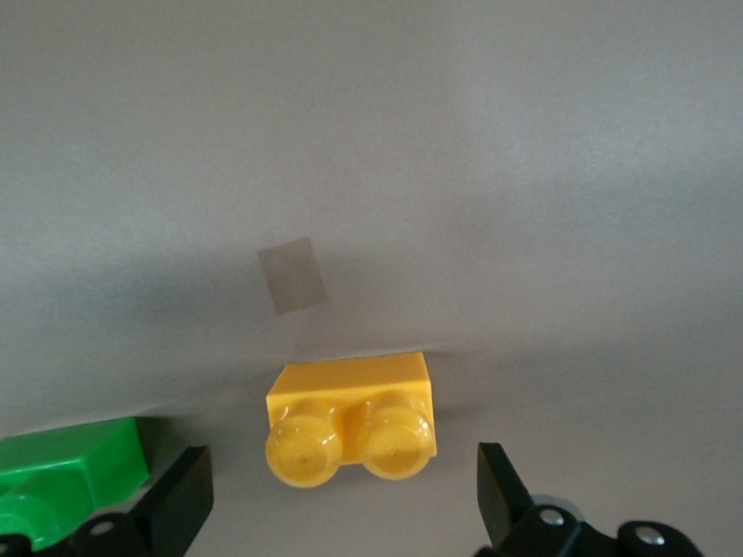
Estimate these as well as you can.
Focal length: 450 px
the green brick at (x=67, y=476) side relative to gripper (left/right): Left
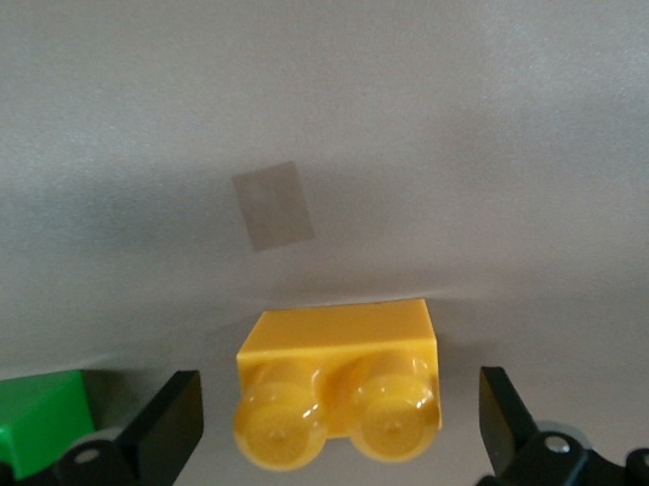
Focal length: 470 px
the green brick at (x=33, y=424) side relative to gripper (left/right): Left
